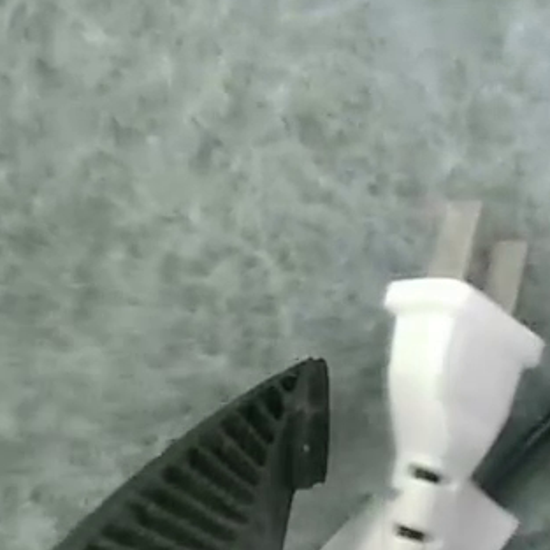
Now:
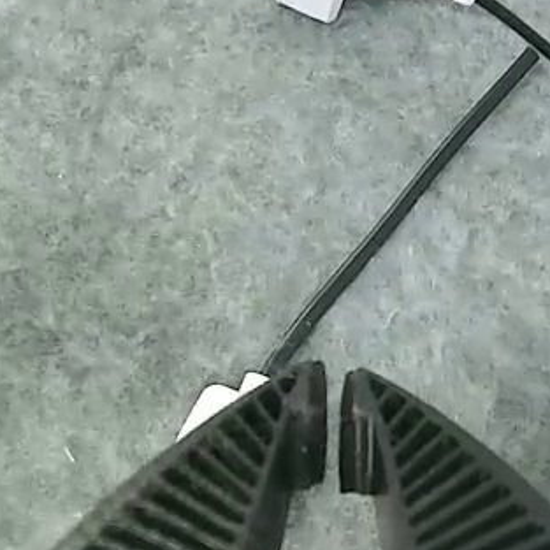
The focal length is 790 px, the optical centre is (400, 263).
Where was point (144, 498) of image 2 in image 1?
on the gripper
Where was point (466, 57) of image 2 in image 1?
out of view
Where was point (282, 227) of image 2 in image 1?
[401, 230]
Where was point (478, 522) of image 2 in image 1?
on the gripper
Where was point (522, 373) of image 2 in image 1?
out of view
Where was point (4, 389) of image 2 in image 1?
out of view
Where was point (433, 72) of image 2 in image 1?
out of view
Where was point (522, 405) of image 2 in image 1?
out of view
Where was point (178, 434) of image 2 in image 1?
out of view
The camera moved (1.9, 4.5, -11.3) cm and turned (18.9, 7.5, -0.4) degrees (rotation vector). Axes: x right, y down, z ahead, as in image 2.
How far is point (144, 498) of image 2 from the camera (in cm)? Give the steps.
In image 1: it moves with the camera, so can't triangulate
Depth ≈ 9.5 cm
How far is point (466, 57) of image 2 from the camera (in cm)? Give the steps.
In image 1: out of view, so can't triangulate
Depth ≈ 25.4 cm
